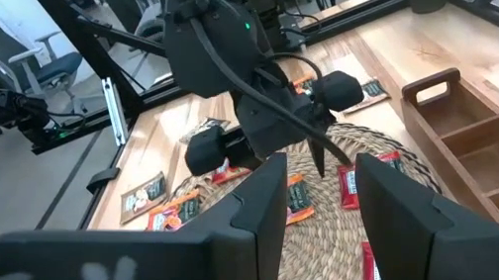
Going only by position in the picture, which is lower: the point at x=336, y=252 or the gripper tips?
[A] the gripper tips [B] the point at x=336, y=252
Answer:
[B] the point at x=336, y=252
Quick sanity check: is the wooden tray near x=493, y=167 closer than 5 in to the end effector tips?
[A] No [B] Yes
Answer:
[A] No
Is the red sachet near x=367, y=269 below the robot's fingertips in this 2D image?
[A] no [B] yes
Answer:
[B] yes
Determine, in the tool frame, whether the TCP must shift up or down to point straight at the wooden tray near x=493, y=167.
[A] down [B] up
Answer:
[A] down
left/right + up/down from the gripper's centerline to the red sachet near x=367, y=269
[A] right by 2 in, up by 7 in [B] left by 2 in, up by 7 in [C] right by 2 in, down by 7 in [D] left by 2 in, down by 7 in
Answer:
[C] right by 2 in, down by 7 in
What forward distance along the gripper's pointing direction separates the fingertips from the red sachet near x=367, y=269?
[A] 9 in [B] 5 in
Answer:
[B] 5 in
